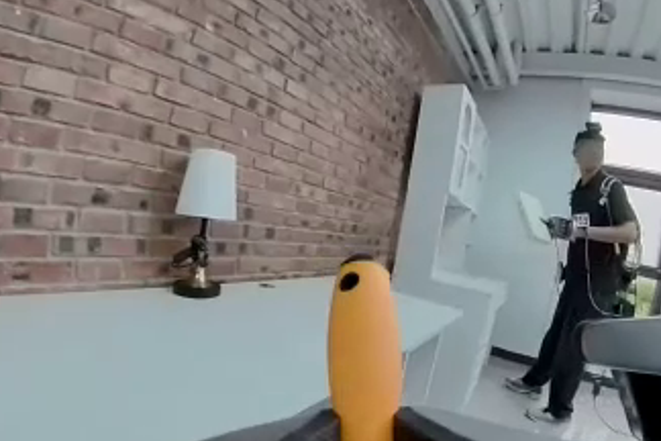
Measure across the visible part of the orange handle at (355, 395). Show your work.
Actual span ≈ 2.5 cm
Edge pixels: (329, 395), (400, 395)
Span in the image = 400 - 329 = 71 px
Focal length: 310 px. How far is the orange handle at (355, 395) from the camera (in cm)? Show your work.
Depth = focal length * actual span / span in the image = 310 * 2.5 / 71 = 10.9 cm
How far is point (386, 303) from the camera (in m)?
0.113
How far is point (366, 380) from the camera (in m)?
0.100
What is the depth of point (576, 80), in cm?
231.4
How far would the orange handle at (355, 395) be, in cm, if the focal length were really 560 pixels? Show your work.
Depth = focal length * actual span / span in the image = 560 * 2.5 / 71 = 19.7 cm
